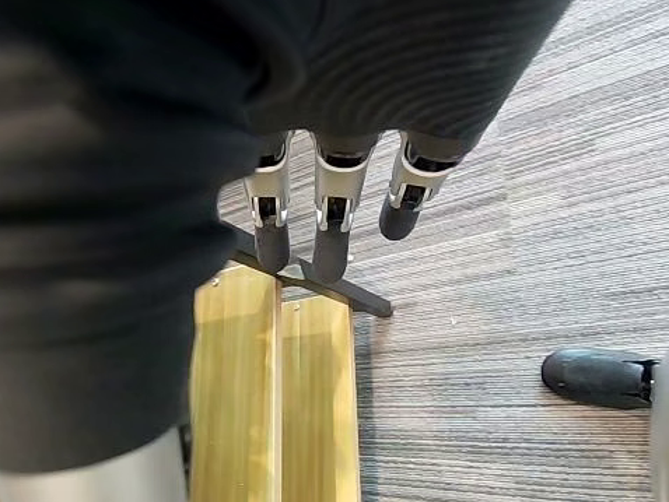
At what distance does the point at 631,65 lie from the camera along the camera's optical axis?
0.585 m

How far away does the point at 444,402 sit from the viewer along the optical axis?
589mm

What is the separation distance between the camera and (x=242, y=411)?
1.349 ft

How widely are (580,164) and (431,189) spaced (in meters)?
0.535

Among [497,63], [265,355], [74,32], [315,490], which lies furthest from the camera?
[315,490]

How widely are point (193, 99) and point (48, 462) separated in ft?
0.153

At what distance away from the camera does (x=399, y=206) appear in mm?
154

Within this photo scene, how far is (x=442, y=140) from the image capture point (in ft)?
0.321

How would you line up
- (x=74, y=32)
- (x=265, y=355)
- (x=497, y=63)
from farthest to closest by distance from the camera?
(x=265, y=355), (x=497, y=63), (x=74, y=32)

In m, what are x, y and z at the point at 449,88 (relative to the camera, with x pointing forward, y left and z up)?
(0.076, -0.019, 0.027)

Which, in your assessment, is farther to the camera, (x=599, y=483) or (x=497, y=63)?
(x=599, y=483)

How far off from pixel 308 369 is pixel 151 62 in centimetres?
57.3

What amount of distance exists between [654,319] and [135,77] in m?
0.605

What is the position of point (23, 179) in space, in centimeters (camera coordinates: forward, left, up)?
(3.8, 2.9, 0.7)

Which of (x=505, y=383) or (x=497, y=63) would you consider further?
(x=505, y=383)

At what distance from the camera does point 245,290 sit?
1.454 ft

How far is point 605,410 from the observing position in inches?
19.80

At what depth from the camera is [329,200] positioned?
14.3 centimetres

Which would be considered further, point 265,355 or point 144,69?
point 265,355

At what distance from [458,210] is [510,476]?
363mm

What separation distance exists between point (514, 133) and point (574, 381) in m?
0.344

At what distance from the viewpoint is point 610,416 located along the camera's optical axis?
0.498 m

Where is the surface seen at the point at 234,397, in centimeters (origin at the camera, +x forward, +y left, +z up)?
(41.8, 10.3, -15.1)
